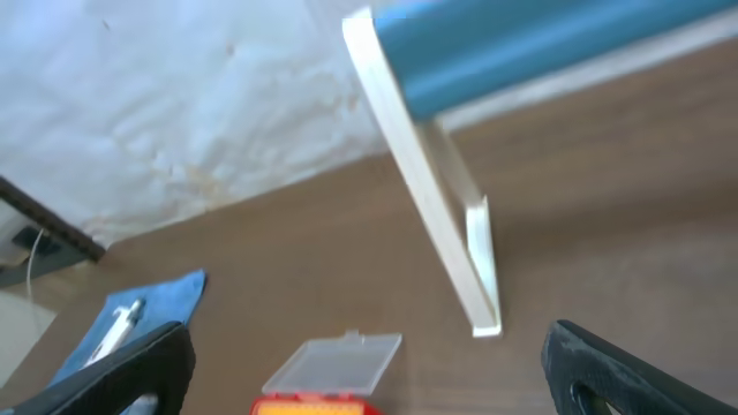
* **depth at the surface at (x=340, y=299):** 467 mm
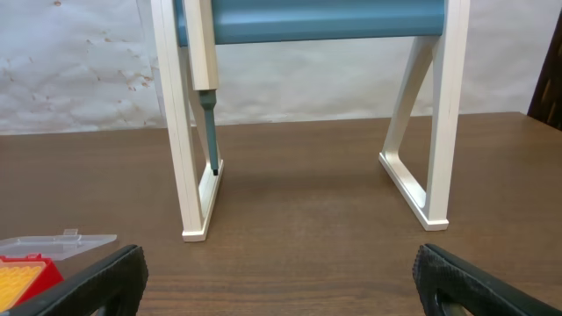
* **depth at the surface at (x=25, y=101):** 594 mm
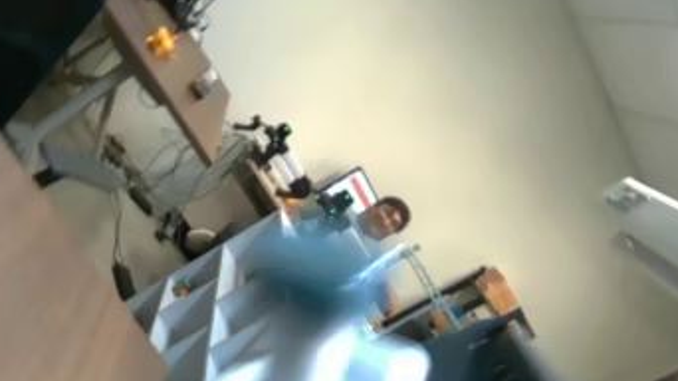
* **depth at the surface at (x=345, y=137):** 3974 mm
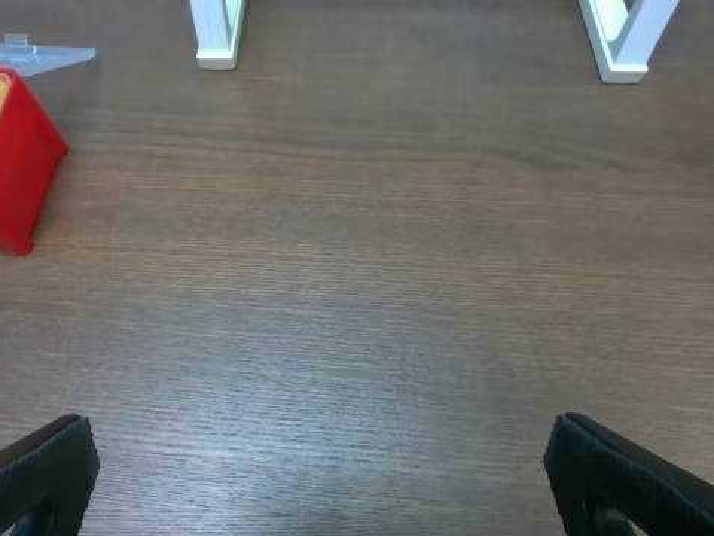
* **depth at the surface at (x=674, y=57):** 368 mm
